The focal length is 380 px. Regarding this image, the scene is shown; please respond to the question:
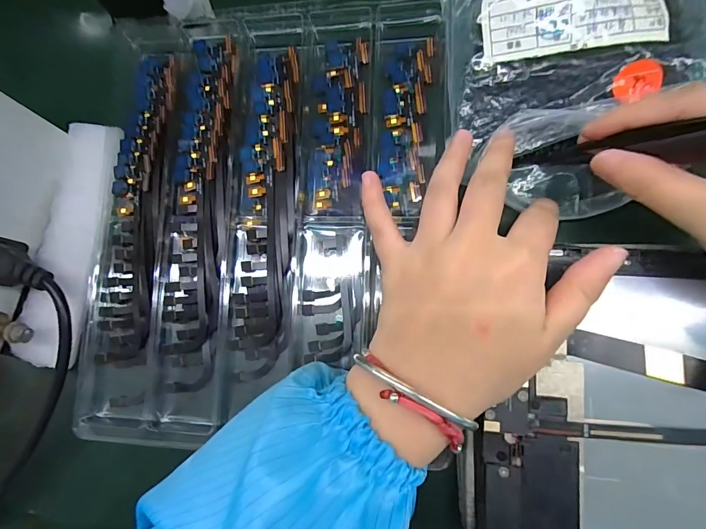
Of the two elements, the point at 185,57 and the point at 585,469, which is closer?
the point at 585,469

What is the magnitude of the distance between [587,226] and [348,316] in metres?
0.143

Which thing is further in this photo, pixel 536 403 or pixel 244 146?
pixel 244 146

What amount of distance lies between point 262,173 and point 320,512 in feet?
0.585

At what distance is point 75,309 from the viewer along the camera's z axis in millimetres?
217

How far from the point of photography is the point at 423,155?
23.4 centimetres

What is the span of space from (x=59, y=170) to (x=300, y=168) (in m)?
0.161

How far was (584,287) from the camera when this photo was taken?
6.54 inches

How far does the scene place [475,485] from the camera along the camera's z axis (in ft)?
0.610

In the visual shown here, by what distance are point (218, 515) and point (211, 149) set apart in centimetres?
19.4

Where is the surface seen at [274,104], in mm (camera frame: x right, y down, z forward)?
(-48, -97, 233)

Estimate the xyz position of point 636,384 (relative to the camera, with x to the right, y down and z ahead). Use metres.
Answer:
(0.134, 0.058, 0.188)

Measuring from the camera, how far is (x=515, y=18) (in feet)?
0.727

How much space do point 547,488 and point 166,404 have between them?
0.211 m

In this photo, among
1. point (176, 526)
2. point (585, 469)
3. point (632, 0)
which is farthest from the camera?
point (632, 0)

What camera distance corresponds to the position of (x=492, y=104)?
22.7cm

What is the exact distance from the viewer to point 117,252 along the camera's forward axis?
0.749 ft

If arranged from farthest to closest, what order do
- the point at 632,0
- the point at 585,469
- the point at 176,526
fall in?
the point at 632,0
the point at 585,469
the point at 176,526

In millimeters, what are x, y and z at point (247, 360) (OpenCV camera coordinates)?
(-63, 57, 222)

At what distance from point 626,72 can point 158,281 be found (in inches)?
11.44

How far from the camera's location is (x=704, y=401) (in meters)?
0.186

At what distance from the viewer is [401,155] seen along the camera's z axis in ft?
0.773
